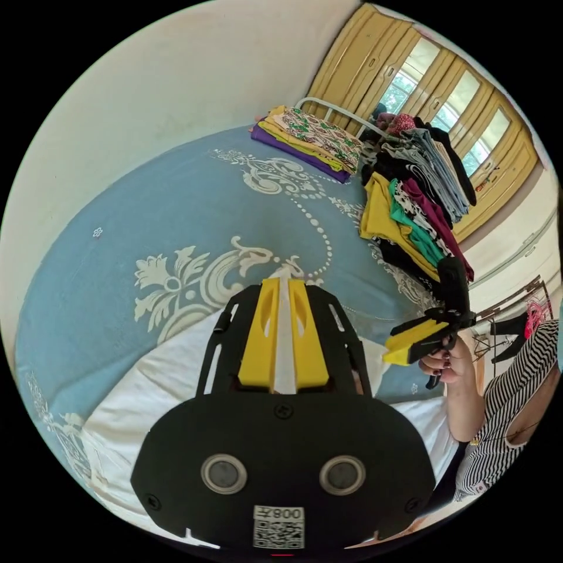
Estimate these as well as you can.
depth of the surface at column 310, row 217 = 45 centimeters
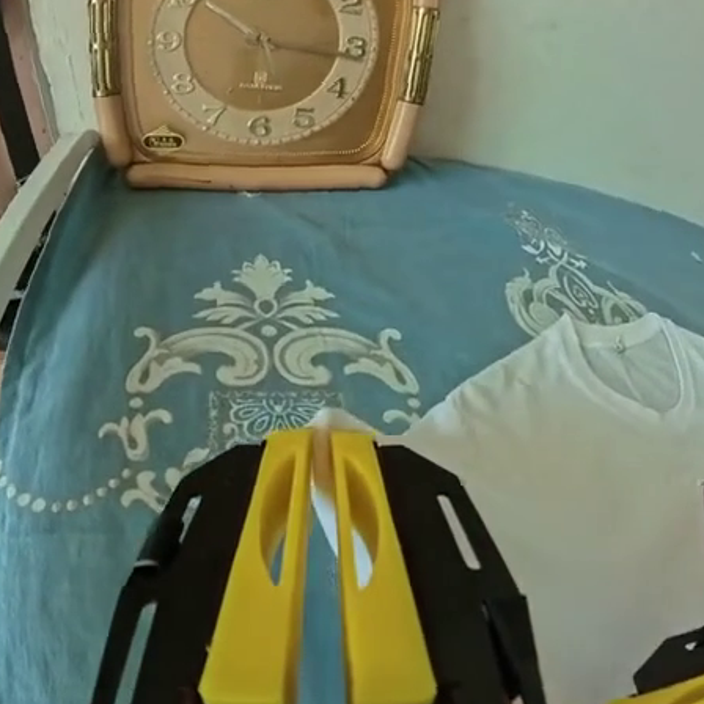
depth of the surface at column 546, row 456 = 46 centimeters
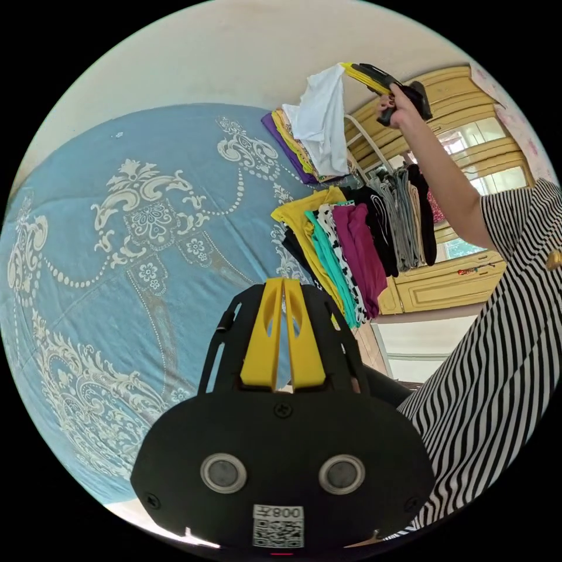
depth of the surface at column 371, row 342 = 226 centimeters
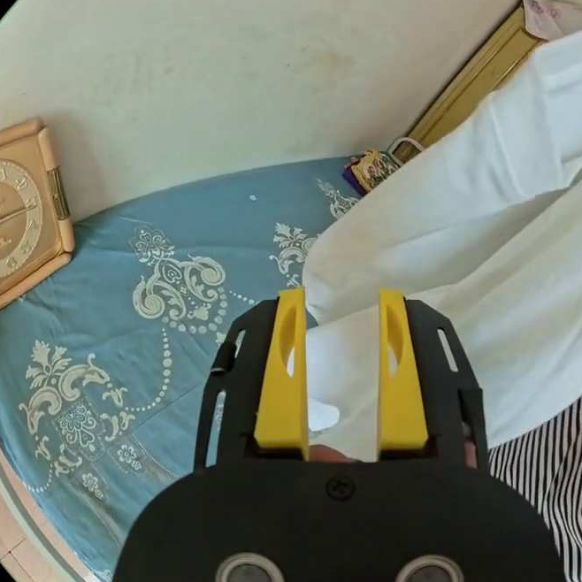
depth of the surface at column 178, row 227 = 91 centimeters
